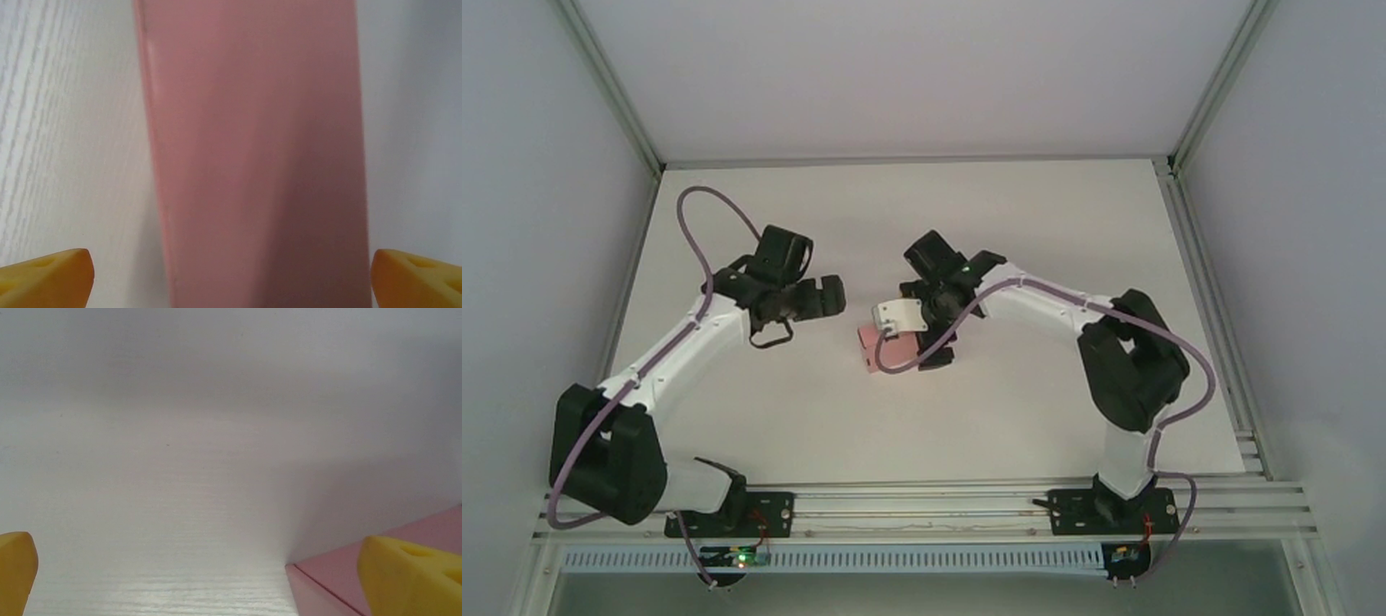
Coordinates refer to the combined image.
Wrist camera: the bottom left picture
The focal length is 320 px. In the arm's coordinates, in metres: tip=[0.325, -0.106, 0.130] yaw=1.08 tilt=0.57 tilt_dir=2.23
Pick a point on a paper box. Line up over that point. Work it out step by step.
Paper box: at (331, 583)
Where the gripper would land: (159, 496)
Error right in the picture ≈ 0.091 m
Error up in the picture ≈ -0.045 m
Picture right, in the arm's axes = (cos(yaw), sin(yaw)) = (cos(1.08), sin(1.08)) = (0.471, 0.882)
Picture up, in the arm's axes = (-sin(yaw), cos(yaw)) = (-0.882, 0.471)
Move = error right × picture right + error up × picture up = 0.091 × (0.471, 0.882) + (-0.045) × (-0.882, 0.471) = (0.083, 0.059) m
New position = tip + move = (0.325, -0.106) + (0.083, 0.059) = (0.408, -0.047) m
Length of the move = √(0.083² + 0.059²) = 0.102 m
Lined up before the move (within 0.02 m)? 0.102 ≥ 0.02, so no
